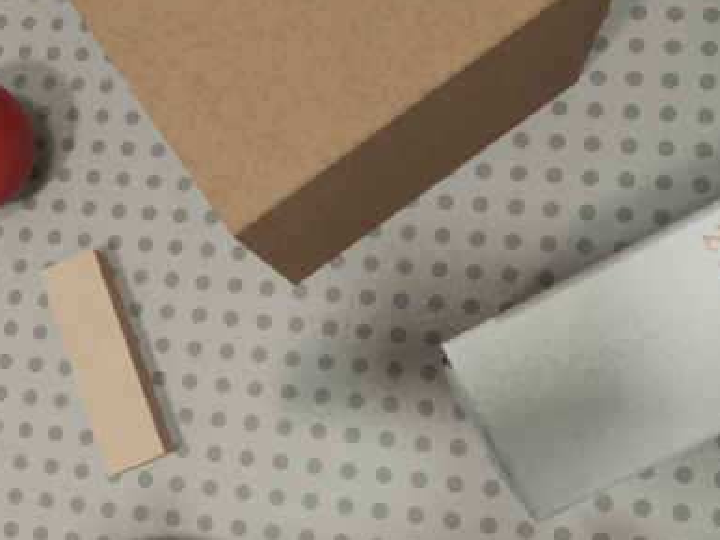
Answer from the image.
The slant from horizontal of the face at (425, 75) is 1°.
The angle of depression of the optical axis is 78°.
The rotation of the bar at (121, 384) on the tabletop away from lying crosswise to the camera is 68°.
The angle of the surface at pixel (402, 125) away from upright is 0°.
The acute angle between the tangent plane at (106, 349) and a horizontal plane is 0°.
